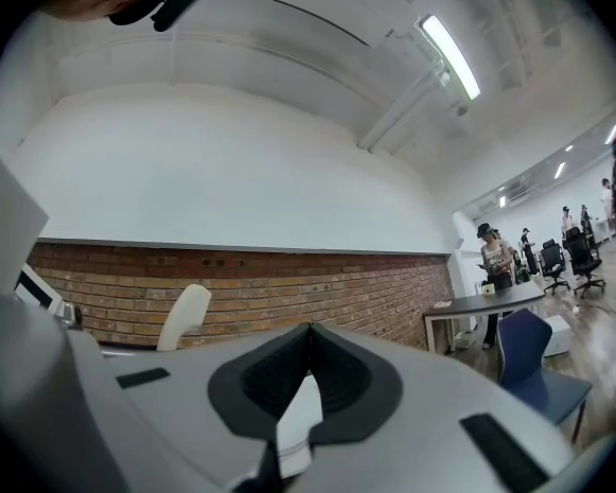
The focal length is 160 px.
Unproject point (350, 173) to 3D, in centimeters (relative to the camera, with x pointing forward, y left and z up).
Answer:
(146.9, -41.8, 72.5)

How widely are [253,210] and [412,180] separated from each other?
2793 millimetres

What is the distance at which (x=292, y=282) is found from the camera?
981mm

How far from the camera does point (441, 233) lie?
2.250 metres

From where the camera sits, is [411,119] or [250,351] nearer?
[250,351]

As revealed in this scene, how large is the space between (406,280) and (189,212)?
1947mm

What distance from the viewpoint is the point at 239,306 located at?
31.36 inches

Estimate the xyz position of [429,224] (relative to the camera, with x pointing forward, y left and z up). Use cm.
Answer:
(208.4, -187.0, 34.0)

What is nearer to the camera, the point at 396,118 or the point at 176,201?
the point at 176,201

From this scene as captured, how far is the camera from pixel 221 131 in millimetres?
956

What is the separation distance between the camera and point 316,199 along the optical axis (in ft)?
3.697

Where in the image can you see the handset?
[183,316]

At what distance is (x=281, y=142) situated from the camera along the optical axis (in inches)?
46.81

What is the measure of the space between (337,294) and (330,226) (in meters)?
0.483

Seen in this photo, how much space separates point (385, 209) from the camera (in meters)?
1.535

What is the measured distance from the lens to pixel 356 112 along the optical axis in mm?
1685

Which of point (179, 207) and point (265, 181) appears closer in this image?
point (179, 207)

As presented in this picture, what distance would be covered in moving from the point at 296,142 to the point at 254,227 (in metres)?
0.943
